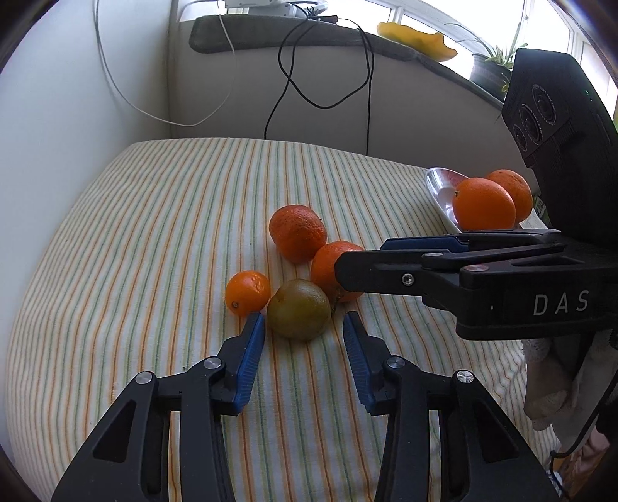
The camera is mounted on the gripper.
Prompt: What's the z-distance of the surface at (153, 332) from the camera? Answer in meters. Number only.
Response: 0.107

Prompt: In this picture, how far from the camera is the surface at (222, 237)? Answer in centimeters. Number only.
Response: 15.9

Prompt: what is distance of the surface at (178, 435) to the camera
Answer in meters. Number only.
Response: 0.076

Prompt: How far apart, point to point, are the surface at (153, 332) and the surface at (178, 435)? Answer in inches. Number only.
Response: 2.3

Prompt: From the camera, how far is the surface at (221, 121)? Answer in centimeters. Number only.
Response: 38.4

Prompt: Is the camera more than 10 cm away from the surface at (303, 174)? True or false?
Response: true

